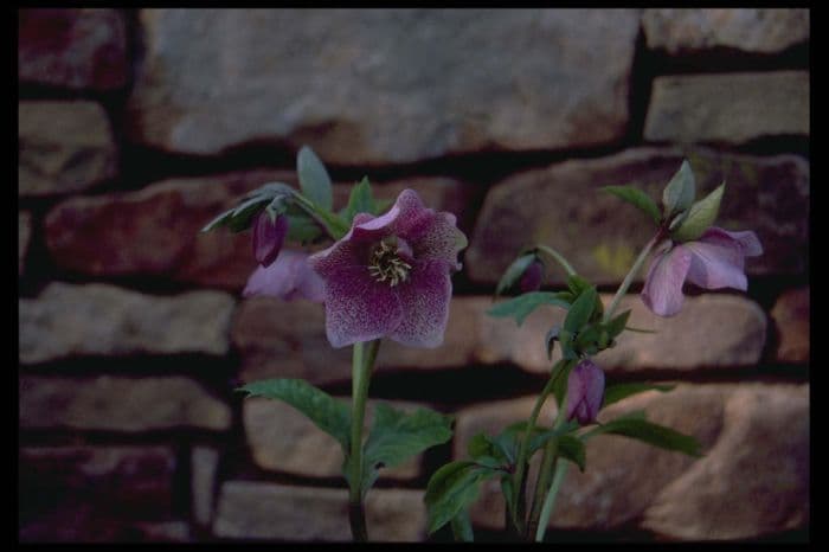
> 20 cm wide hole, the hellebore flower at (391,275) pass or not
Yes.
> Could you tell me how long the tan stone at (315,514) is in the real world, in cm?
My estimate is 12.3 cm.
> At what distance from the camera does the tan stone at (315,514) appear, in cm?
75.5 cm, roughly.
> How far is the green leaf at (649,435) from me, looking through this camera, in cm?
58.3 cm, roughly.
